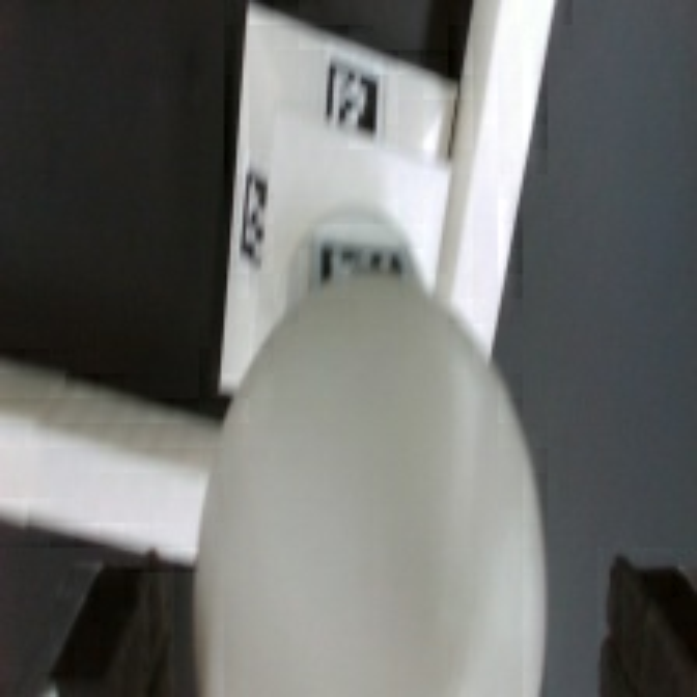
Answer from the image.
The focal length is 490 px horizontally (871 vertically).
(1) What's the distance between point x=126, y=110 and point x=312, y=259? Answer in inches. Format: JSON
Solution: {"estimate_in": 4.6}
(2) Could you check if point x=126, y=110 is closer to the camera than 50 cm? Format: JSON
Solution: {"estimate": true}
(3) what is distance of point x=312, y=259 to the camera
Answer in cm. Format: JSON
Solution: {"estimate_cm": 12.4}
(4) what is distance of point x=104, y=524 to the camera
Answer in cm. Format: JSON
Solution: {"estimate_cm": 19.2}
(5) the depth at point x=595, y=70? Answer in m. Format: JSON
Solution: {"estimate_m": 0.216}
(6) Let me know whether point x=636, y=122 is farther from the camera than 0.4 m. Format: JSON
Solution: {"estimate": false}
